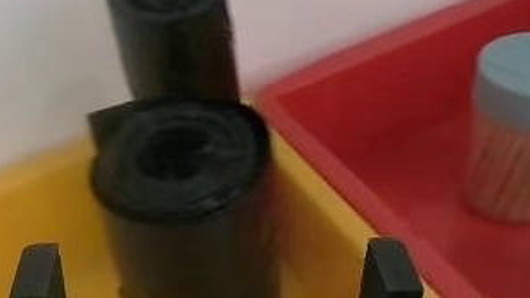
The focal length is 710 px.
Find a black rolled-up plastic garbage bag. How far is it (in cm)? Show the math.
Position in the image: (182, 166)
Edges: (114, 261), (276, 251)
Apparent span = √((276 - 114)² + (261 - 251)²) = 162 px
True span ≈ 4.3 cm
Distance = focal length · true span / apparent span = 710 · 4.3 / 162 = 18.8 cm
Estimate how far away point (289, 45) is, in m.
0.35
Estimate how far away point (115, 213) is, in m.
0.17
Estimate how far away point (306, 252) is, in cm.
31.6
